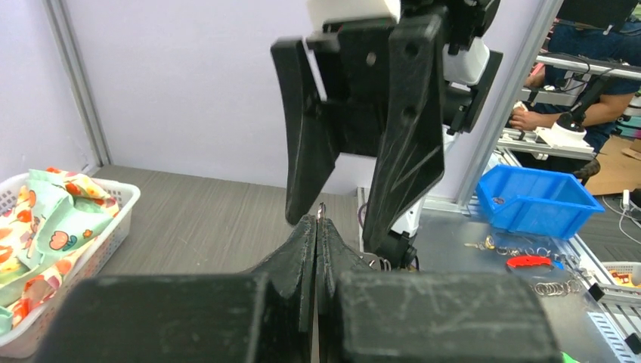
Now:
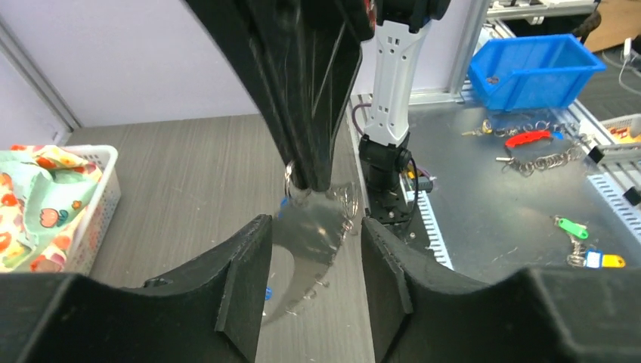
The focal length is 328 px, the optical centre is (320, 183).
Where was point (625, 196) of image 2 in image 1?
[626, 341]
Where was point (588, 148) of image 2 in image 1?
[588, 284]
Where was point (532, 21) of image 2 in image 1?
[537, 156]
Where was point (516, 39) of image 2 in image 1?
[522, 169]
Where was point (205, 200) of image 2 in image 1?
[207, 256]
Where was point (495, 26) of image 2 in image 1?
[504, 154]
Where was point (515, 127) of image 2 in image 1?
[517, 248]
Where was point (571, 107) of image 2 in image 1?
[571, 240]
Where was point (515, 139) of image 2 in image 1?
[517, 260]
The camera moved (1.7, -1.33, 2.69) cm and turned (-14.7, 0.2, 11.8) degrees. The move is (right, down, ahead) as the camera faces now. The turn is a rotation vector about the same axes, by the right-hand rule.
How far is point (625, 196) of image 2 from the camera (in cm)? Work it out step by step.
Match in image 1: (626, 341)
Lens distortion: small
Without the rotation = (626, 341) rotated by (14.7, -0.2, -11.8) degrees = (621, 188)
Disparity in y = 188 − 196 = -8 px, too small to triangulate
Depth ≈ 62.6 cm
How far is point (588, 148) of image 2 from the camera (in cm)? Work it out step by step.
Match in image 1: (588, 284)
Lens distortion: small
Without the rotation = (588, 284) rotated by (14.7, -0.2, -11.8) degrees = (586, 143)
Disparity in y = 143 − 148 = -5 px, too small to triangulate
Depth ≈ 70.9 cm
